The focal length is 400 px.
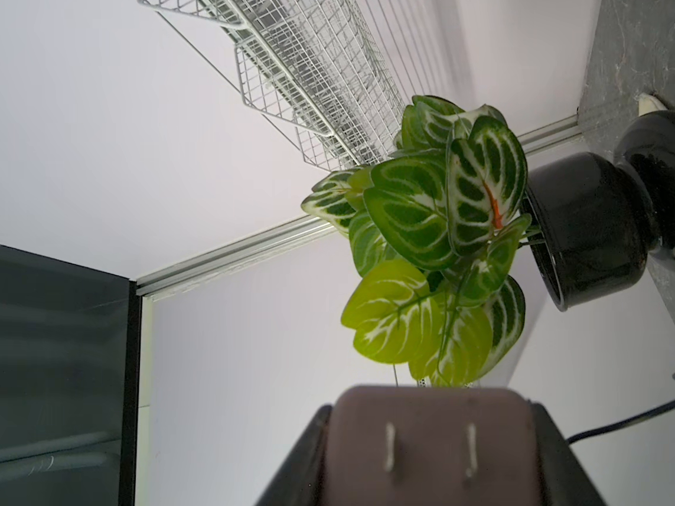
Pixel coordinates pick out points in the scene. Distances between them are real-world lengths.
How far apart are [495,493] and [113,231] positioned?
79.4 centimetres

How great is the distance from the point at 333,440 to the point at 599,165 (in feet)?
0.715

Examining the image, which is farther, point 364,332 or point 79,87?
point 79,87

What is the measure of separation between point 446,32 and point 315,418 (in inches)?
19.03

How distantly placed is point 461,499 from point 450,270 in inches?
4.62

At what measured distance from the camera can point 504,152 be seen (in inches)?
6.58

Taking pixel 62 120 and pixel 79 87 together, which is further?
pixel 62 120

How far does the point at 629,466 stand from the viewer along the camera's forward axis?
0.510m

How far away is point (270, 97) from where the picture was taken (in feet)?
1.713

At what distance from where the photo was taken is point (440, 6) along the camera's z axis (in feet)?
1.381

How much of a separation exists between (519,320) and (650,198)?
10.5 cm

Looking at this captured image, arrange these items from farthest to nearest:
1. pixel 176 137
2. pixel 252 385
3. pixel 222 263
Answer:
pixel 222 263 > pixel 252 385 > pixel 176 137

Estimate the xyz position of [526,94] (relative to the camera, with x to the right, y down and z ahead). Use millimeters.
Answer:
(301, -236, 567)

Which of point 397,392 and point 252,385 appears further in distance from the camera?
point 252,385

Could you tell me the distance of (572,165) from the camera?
0.215 meters

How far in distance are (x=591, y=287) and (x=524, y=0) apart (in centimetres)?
37.0

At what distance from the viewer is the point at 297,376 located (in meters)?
0.783

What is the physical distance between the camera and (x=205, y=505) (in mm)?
804

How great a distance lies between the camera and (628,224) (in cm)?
19.7

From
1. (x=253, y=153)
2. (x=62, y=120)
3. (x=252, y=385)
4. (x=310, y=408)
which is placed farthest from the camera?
(x=252, y=385)

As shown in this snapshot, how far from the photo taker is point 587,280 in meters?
0.210

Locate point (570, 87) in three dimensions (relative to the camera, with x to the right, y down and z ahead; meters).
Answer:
(0.376, -0.249, 0.558)

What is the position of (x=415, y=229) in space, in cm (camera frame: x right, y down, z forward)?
(3.5, -1.0, 17.3)
